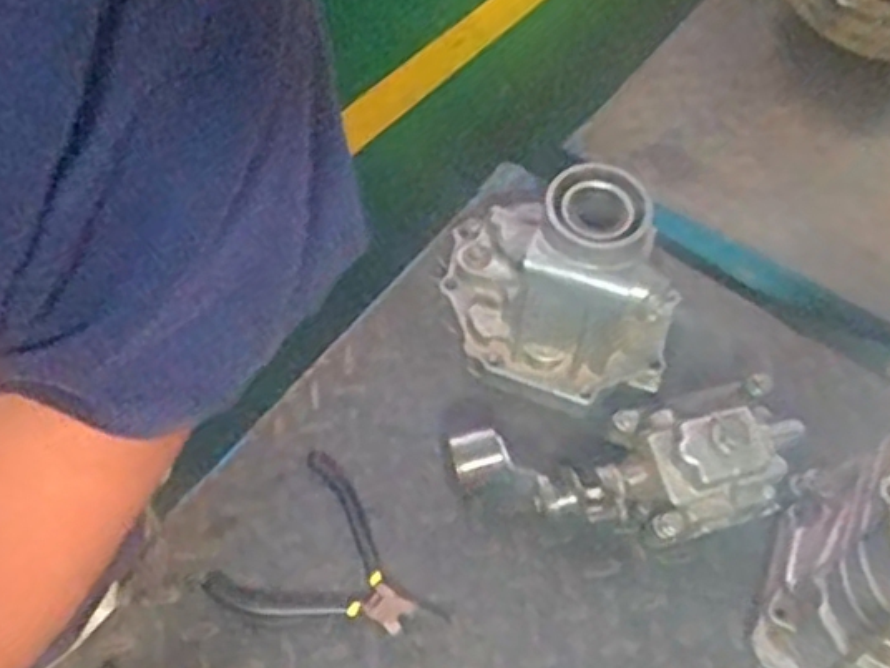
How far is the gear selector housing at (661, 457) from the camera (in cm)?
70.5
